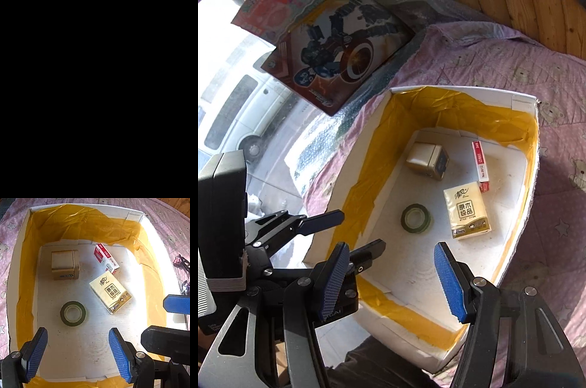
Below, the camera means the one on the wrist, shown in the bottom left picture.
1. What's the depth to the white box at (16, 272)?
(a) 7.6 cm
(b) 14.9 cm
(c) 20.9 cm
(d) 10.6 cm
(b)
2. Depth to the beige tissue pack at (110, 292), please.
(a) 36.2 cm
(b) 11.3 cm
(c) 16.7 cm
(d) 24.6 cm
(d)
3. Estimate the real-world distance between the white box at (16, 272) and the green tape roll at (73, 313).
(a) 6.1 cm
(b) 2.8 cm
(c) 13.3 cm
(d) 29.0 cm
(c)
4. Is distance camera to the point at (68, 226) smaller than 50 cm?
(a) Yes
(b) No
(a)
5. Which is the more distant of the point at (18, 309) and the point at (79, 357)?
(a) the point at (79, 357)
(b) the point at (18, 309)
(a)
6. How far is the beige tissue pack at (110, 292) located from the gold tin at (64, 265)?
(a) 6.6 cm
(b) 10.0 cm
(b)
7. Distance, the point at (116, 319) to the point at (102, 220)?
(a) 12.6 cm
(b) 34.5 cm
(c) 20.8 cm
(d) 57.1 cm
(c)
